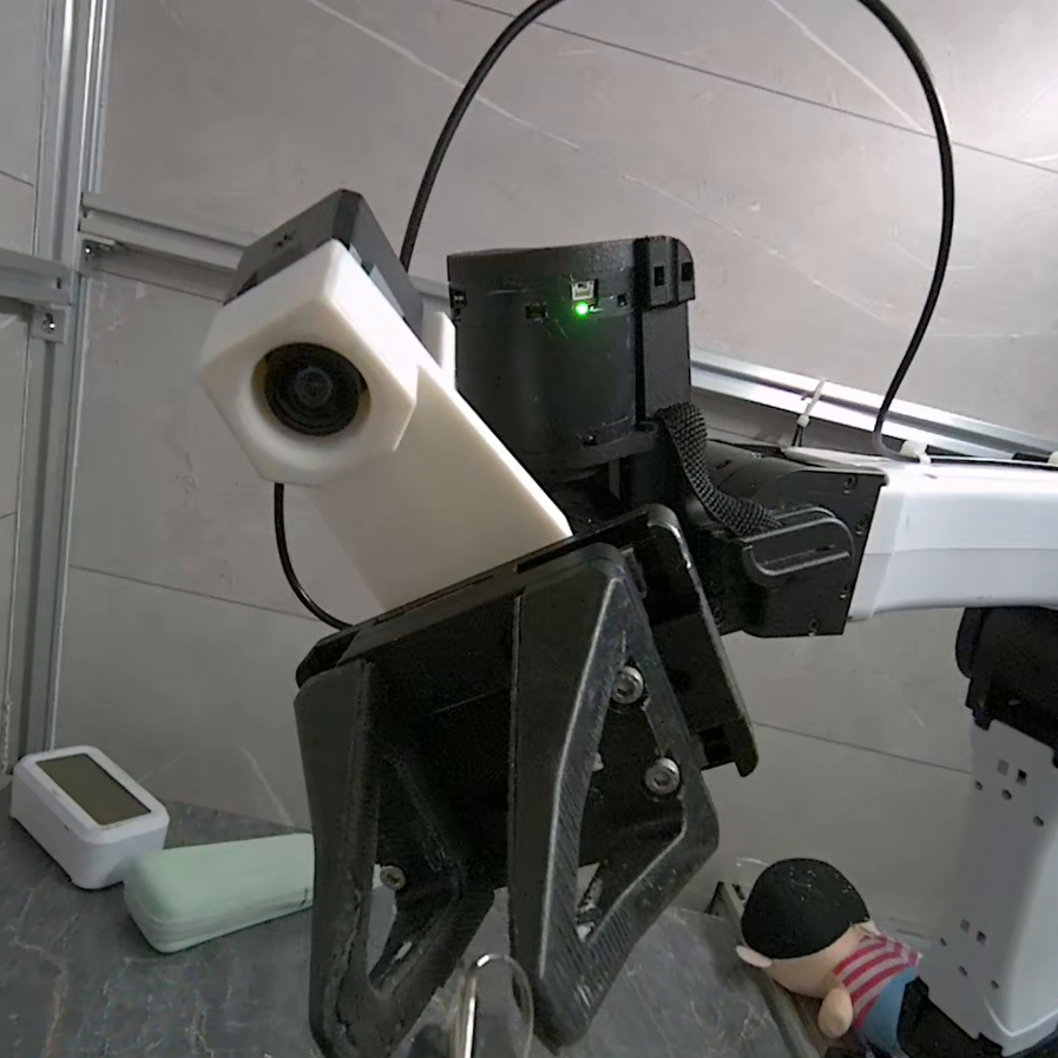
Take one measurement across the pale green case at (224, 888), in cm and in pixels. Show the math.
Actual size ≈ 6.6 cm
Edge pixels: (210, 845), (238, 930)
Apparent size = sqrt((238 - 210)^2 + (930 - 845)^2) = 89 px
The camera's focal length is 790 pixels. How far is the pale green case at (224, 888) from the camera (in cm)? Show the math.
Depth = focal length * actual size / apparent size = 790 * 6.6 / 89 = 58.6 cm
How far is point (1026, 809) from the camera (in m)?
0.436
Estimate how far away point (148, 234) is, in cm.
65.6
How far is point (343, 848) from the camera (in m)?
0.143
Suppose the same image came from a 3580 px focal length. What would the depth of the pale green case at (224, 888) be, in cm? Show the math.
Depth = focal length * actual size / apparent size = 3580 * 6.6 / 89 = 265.5 cm
